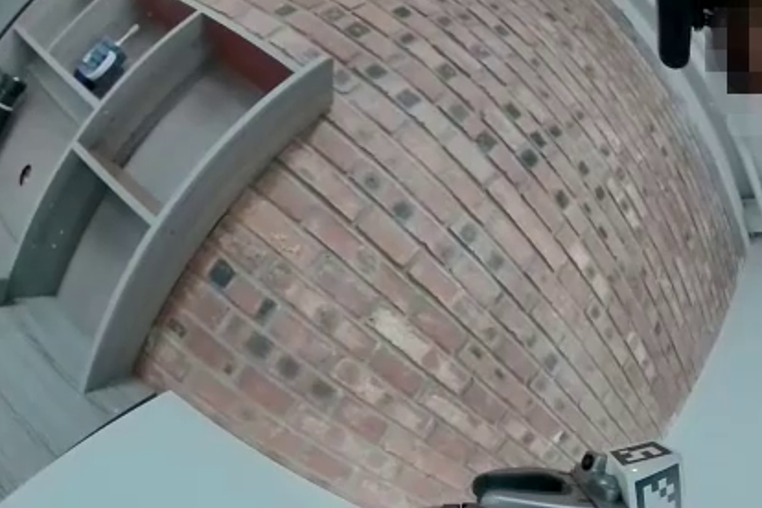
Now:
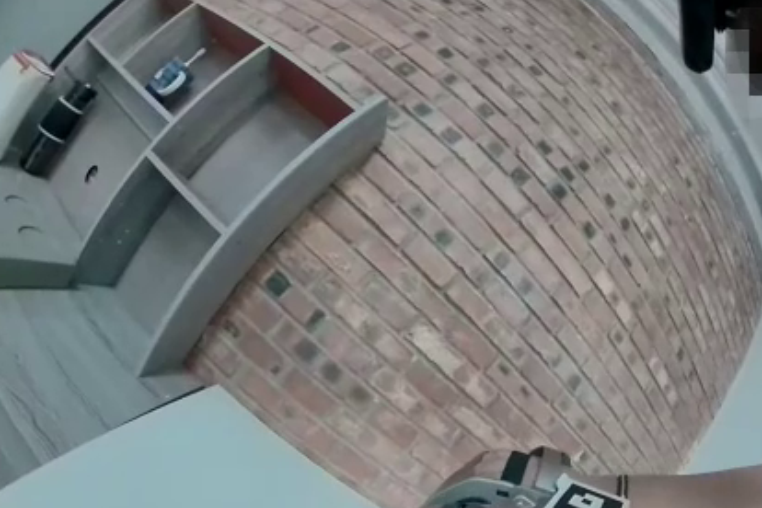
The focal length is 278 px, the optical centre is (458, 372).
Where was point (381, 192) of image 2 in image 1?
[331, 163]
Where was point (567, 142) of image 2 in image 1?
[537, 106]
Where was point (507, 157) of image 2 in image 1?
[471, 121]
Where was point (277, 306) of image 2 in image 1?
[222, 298]
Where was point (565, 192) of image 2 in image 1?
[536, 159]
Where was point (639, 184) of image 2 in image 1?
[614, 152]
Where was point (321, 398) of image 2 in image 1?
[280, 396]
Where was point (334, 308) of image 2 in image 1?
[284, 296]
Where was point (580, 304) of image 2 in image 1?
[555, 279]
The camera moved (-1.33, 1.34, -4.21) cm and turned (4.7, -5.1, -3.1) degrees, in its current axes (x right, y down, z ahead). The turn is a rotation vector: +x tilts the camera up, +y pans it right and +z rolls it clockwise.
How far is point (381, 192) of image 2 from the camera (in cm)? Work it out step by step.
Same point in image 1: (331, 163)
Lens distortion: too large to triangulate
Depth ≈ 47.8 cm
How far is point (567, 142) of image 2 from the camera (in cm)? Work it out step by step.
Same point in image 1: (537, 106)
Lens distortion: too large to triangulate
Depth ≈ 55.3 cm
